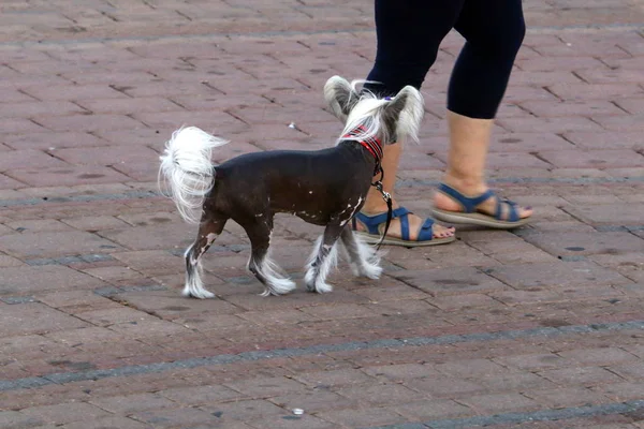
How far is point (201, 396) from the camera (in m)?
7.656
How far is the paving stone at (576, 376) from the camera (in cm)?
810.9
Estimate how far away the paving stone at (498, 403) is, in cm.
768.0
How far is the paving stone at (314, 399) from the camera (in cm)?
762.9
